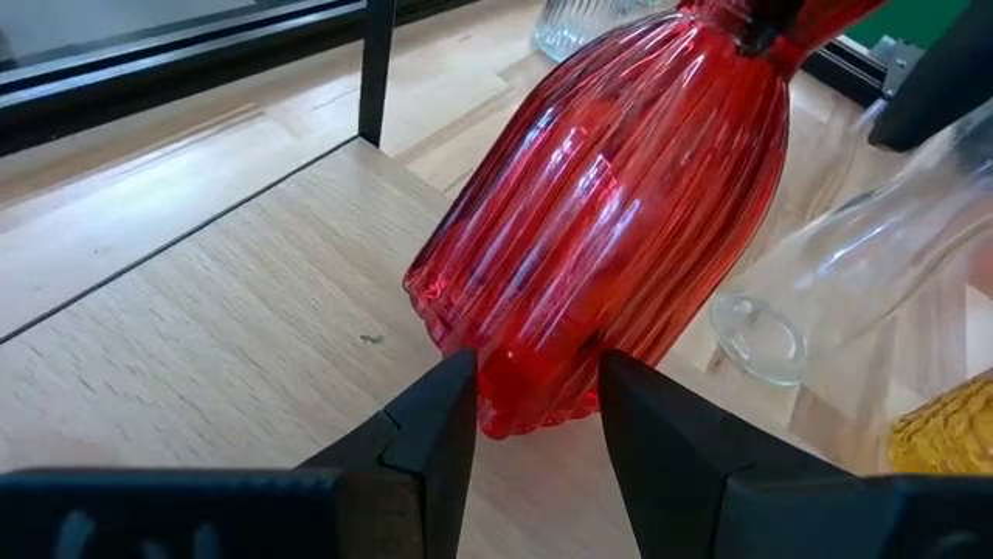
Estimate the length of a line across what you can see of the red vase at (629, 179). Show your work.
Actual span ≈ 5.6 cm
Opposite edges: (522, 104), (738, 255)
Span in pixels = √((738 − 522)² + (255 − 104)²) = 264 px
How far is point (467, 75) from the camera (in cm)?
32.6
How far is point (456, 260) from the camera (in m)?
0.116
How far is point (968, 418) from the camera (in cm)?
20.7
